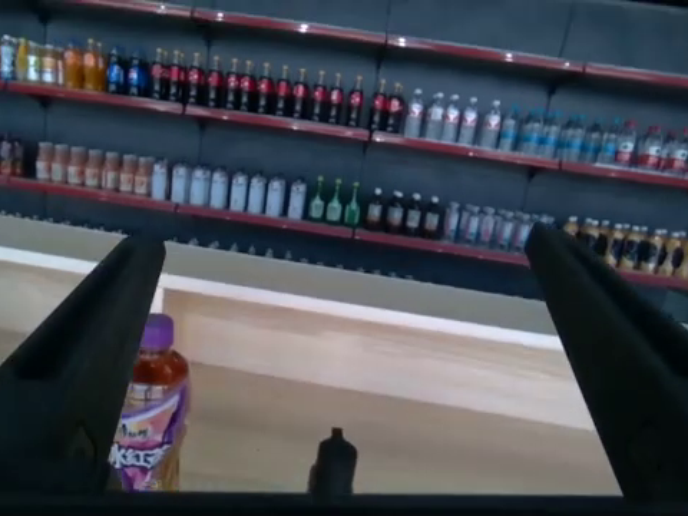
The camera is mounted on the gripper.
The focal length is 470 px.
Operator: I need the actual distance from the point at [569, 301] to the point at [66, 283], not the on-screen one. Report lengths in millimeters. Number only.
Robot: 652
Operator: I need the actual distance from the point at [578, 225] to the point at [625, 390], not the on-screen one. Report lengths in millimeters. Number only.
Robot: 2026
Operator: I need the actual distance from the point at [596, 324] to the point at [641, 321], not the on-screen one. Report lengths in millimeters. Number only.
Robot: 8
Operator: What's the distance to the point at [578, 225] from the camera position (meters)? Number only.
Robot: 1.908
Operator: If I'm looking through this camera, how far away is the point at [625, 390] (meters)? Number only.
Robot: 0.087
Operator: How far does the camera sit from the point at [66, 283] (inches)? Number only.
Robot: 23.8
